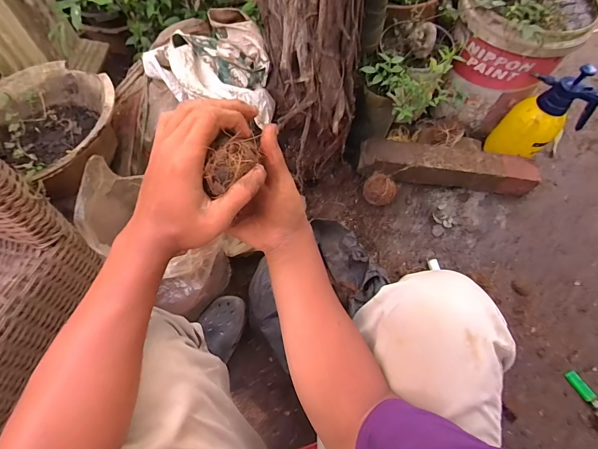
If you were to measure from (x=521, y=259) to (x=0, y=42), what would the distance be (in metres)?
1.38

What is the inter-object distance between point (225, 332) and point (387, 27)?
0.87m

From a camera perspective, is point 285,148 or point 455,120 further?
point 455,120

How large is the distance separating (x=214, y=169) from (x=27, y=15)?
2.720 ft

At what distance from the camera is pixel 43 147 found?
737 mm

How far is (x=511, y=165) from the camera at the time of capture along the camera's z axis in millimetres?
983

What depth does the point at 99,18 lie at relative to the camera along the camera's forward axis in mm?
1085

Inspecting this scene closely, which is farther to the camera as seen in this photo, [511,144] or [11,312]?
[511,144]

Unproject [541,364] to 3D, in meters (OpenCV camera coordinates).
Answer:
(0.535, 0.312, 0.822)

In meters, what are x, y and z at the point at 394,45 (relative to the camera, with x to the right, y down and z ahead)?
(0.253, -0.478, 0.968)

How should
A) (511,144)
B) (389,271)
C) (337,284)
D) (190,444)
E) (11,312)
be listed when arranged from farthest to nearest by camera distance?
1. (511,144)
2. (389,271)
3. (337,284)
4. (11,312)
5. (190,444)

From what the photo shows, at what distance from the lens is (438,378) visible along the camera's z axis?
1.259 ft

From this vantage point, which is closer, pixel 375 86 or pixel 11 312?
pixel 11 312

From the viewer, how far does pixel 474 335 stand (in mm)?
383

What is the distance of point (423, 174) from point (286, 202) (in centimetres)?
75.3

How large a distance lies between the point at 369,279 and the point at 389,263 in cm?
14.9

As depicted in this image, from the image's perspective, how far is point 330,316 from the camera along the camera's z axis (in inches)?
15.79

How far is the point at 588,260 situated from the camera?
92.1cm

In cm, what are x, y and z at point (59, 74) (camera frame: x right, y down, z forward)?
(-53.4, -33.3, 75.5)

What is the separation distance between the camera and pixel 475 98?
39.61 inches

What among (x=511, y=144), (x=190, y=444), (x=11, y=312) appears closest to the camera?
(x=190, y=444)

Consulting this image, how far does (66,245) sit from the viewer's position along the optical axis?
0.51 m

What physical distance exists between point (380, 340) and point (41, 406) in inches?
13.08
